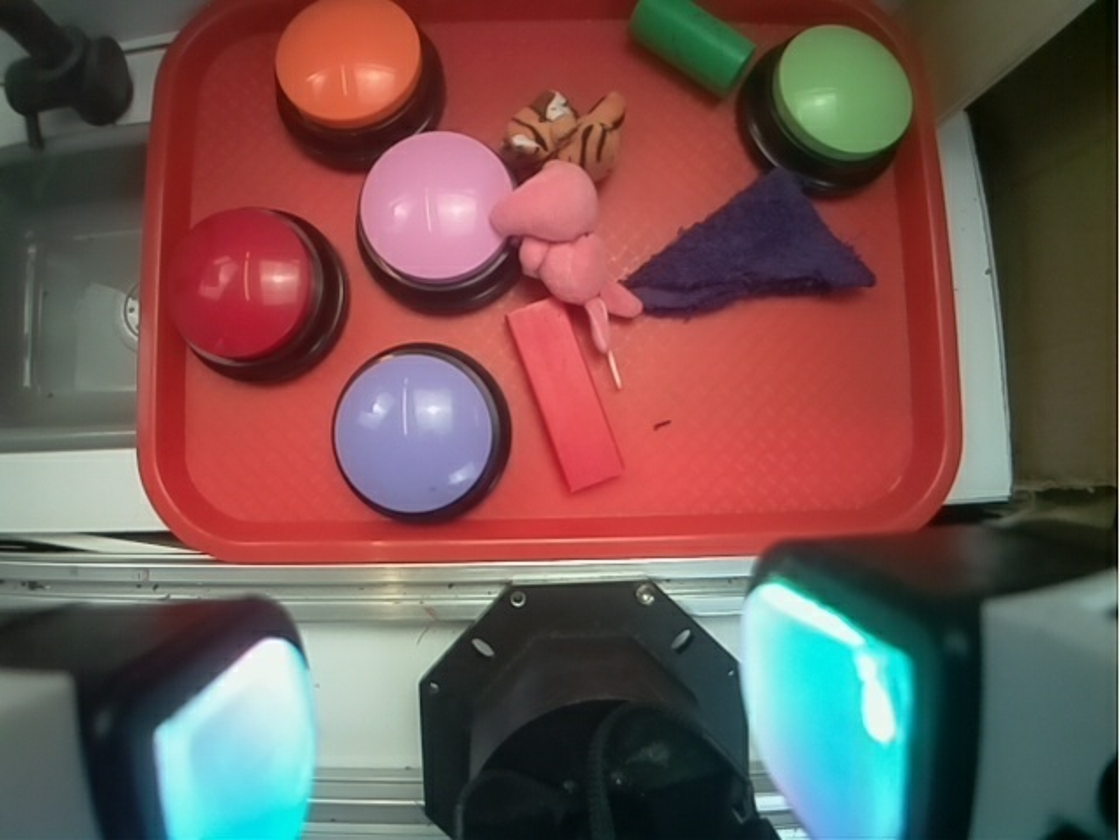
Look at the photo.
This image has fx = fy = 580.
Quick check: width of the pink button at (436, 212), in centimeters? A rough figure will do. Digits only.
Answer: 6
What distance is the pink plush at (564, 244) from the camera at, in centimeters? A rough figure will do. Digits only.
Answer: 25
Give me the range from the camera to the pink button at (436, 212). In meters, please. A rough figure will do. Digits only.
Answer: 0.25
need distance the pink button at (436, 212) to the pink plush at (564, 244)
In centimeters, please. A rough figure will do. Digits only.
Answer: 6
